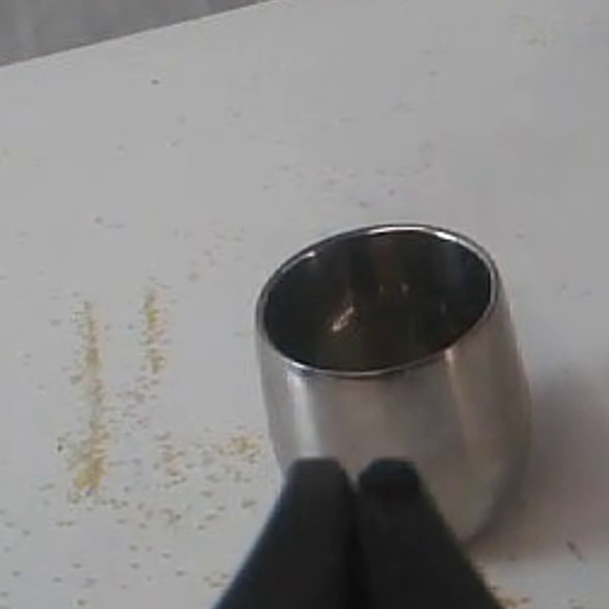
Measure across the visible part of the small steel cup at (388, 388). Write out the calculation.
Actual size: about 7.1 cm
Edges: (266, 412), (520, 364)
Size in pixels = sqrt((520 - 266)^2 + (412 - 364)^2) = 258 px
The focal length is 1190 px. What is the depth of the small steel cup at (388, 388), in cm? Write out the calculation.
Depth = focal length * actual size / size in pixels = 1190 * 7.1 / 258 = 32.7 cm
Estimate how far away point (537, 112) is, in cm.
53.8
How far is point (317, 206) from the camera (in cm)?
50.1
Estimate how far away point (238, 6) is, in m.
0.796
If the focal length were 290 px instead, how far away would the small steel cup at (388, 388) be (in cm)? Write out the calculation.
Depth = focal length * actual size / size in pixels = 290 * 7.1 / 258 = 8.0 cm
